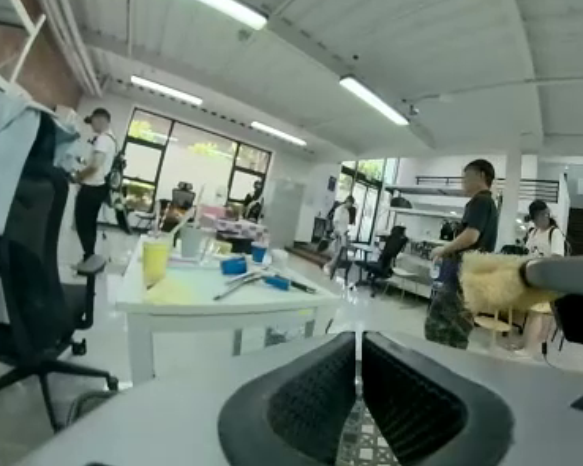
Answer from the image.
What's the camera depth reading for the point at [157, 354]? 1.38 meters
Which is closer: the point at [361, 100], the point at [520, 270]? The point at [520, 270]
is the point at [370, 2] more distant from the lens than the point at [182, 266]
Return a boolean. True
